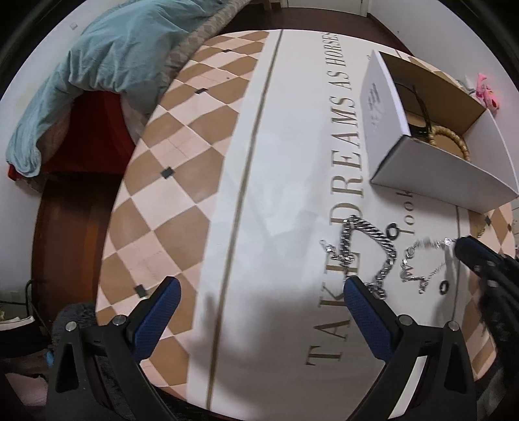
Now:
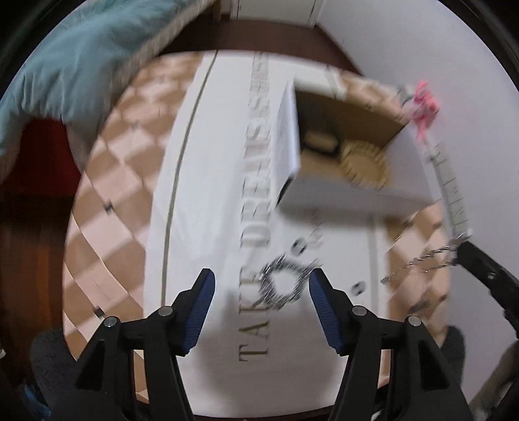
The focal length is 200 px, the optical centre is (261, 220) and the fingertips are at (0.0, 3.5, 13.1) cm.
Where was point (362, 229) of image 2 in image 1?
[450, 219]
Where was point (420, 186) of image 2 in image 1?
[507, 175]
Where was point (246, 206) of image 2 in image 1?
[335, 180]
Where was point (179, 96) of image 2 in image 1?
[250, 61]
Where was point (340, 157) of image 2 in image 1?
[429, 135]
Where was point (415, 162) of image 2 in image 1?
[500, 148]
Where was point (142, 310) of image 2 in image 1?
[196, 293]
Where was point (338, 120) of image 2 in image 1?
[424, 97]
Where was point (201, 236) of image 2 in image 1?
[282, 210]
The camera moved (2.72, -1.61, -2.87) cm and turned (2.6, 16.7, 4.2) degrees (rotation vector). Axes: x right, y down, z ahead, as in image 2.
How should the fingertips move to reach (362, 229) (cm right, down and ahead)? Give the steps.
In image 1: (450, 219)
Lens distortion: too large to triangulate
Depth ≈ 20.5 cm
Right of the camera ≈ 11.5 cm
Down from the camera ≈ 1.0 cm
From the fingertips = (right, down, depth) − fingertips = (11.5, 1.0, 20.5) − (0.0, 3.5, 13.1) = (11.5, -2.5, 7.4) cm
If I closed now, would that point be between the fingertips? no
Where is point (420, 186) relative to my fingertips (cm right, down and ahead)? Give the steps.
In image 1: (507, 175)
Lens distortion: too large to triangulate
Depth ≈ 18.8 cm
Right of the camera ≈ 20.0 cm
Down from the camera ≈ -4.3 cm
From the fingertips = (right, down, depth) − fingertips = (20.0, -4.3, 18.8) − (0.0, 3.5, 13.1) = (20.0, -7.8, 5.7) cm
If I closed now, would that point be between the fingertips? no
